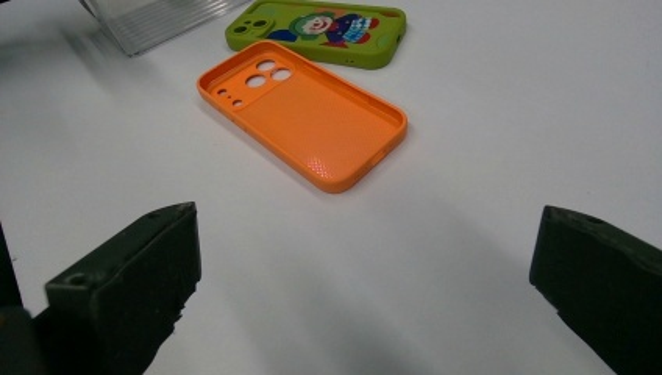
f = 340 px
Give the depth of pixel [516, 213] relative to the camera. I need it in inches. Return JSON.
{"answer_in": 7.0}

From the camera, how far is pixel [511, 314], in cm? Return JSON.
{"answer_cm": 14.8}

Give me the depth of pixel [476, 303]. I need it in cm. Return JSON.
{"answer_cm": 15.2}

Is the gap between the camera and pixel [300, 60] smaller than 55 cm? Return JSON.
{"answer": true}

